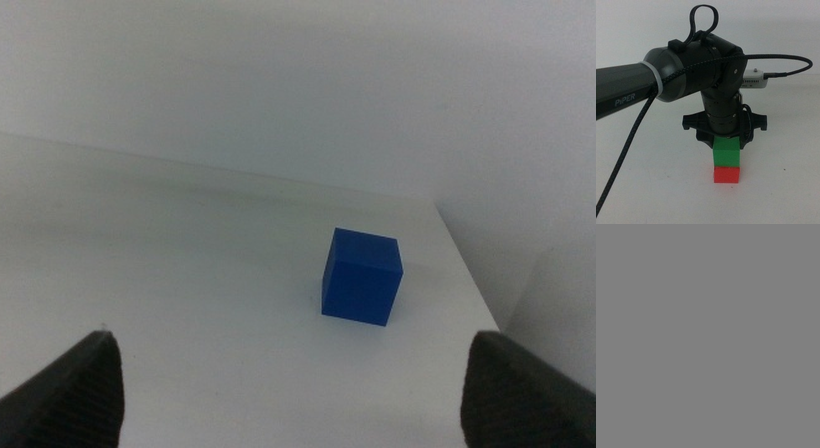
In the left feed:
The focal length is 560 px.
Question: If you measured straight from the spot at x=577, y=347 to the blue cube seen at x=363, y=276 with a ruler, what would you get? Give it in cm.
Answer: approx 32.7cm

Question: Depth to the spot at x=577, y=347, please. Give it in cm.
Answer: The spot at x=577, y=347 sits about 60.3cm away.

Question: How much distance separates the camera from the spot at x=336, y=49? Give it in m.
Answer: Roughly 0.584m.

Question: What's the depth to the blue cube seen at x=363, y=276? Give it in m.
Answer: The camera is 0.404m from the blue cube seen at x=363, y=276.

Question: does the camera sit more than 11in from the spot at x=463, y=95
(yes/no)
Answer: Yes.

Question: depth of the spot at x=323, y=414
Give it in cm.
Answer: About 35.1cm.

